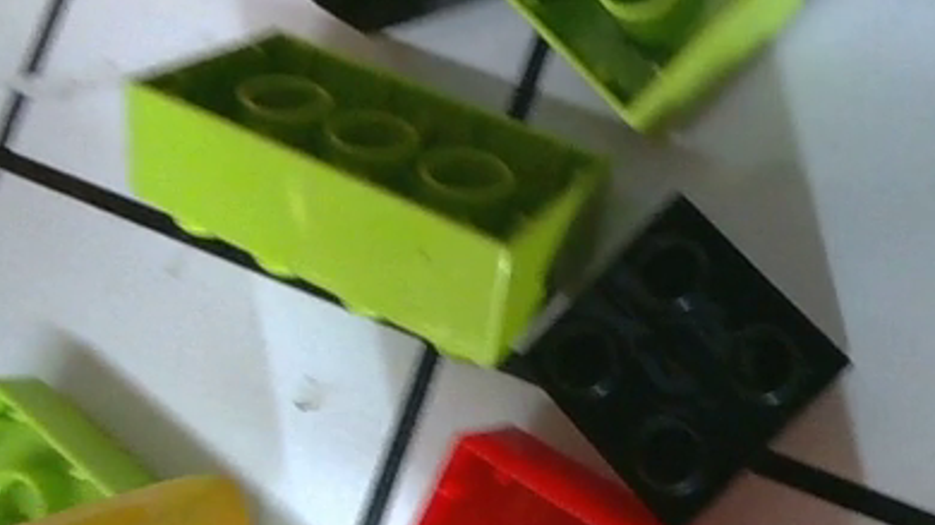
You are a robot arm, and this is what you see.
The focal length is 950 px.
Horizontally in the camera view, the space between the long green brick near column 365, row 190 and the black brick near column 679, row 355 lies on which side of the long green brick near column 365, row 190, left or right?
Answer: Right
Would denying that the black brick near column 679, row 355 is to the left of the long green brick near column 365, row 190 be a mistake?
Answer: No
